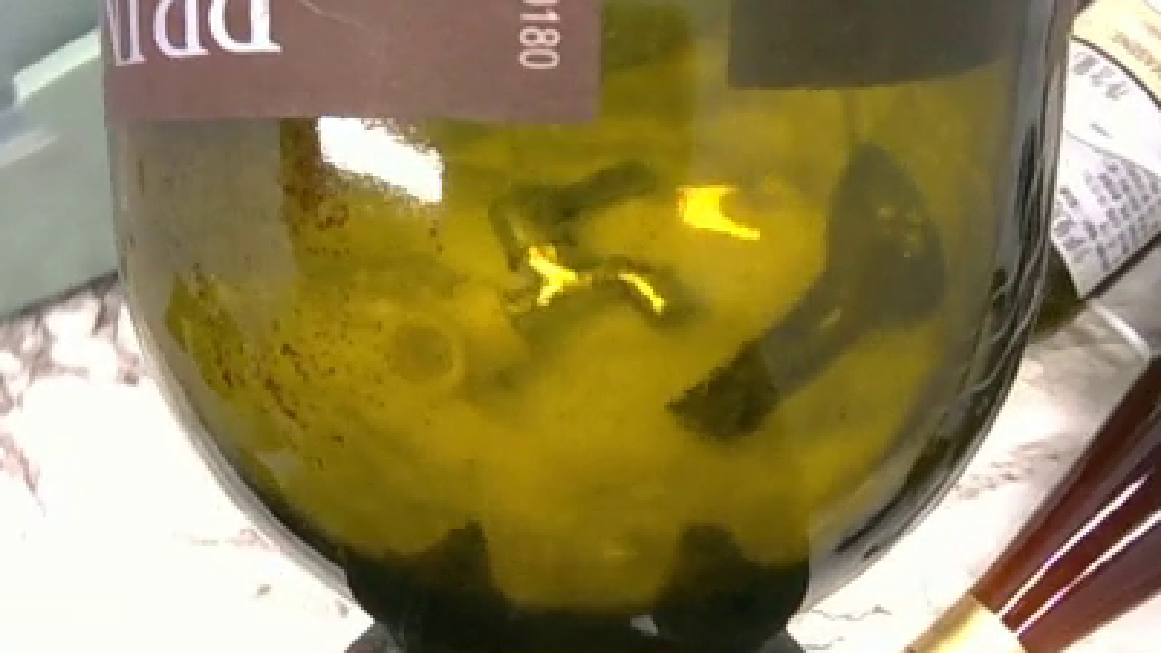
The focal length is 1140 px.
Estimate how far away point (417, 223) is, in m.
0.077
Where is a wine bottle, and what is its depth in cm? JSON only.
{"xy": [584, 96], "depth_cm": 7.4}
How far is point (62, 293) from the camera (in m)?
0.476
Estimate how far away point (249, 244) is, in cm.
8.2
